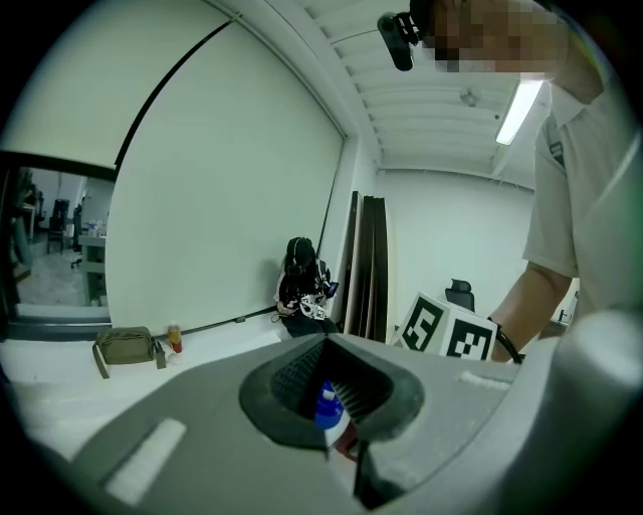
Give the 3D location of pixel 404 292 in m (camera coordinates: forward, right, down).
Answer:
(2.162, 1.267, 0.531)

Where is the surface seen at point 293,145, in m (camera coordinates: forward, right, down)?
(1.083, -0.243, -0.944)

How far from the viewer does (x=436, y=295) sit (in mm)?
1924

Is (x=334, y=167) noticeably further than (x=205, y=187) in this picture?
Yes

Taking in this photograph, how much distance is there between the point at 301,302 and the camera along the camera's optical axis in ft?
3.474

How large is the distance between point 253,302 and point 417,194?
271.5cm

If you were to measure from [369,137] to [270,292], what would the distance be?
2338 millimetres

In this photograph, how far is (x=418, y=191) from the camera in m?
2.133

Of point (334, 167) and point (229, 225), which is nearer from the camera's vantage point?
point (229, 225)

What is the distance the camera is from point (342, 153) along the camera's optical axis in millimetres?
1691

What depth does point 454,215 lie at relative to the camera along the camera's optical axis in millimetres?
1845

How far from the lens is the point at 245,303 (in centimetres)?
103.2

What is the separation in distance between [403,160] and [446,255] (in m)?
1.714

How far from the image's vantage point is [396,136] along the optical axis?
5.701 ft

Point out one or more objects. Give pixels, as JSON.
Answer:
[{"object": "bag", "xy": [125, 346]}, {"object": "soap dispenser", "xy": [327, 404]}]

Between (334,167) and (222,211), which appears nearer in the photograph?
(222,211)

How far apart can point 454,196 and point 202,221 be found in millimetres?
3052

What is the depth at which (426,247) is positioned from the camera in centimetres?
205.0
